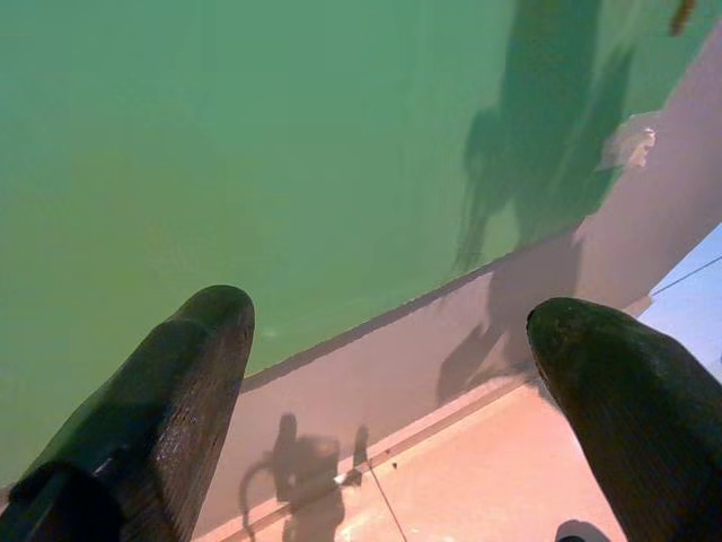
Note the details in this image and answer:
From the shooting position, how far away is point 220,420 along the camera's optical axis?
8.1 cm

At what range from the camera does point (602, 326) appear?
81 mm

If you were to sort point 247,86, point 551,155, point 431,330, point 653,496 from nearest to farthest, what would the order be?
point 653,496 → point 247,86 → point 551,155 → point 431,330

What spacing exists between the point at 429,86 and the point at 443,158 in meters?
0.049

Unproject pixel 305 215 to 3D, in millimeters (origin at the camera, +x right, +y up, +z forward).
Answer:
(-28, 28, 221)

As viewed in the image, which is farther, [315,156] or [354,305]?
[354,305]

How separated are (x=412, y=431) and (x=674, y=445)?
79.4 centimetres

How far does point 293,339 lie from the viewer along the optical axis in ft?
1.022

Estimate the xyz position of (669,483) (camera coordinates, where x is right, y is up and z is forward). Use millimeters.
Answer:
(41, -28, 61)

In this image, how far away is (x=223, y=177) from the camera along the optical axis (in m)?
0.182

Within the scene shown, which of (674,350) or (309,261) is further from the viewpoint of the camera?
(309,261)

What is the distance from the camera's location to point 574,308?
89mm

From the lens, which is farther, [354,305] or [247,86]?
[354,305]

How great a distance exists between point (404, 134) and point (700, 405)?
0.565ft

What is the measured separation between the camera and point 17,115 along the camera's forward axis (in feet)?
0.427

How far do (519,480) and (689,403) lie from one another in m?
0.838

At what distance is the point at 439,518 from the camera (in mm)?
771

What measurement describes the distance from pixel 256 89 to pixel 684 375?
0.149 m

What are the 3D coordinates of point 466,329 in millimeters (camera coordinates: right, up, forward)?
(117, -64, 522)

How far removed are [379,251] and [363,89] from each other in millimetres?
114

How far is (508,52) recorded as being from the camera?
7.93 inches

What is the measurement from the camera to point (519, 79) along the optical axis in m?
0.218

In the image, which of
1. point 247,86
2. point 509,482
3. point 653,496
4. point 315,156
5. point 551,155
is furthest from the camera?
point 509,482
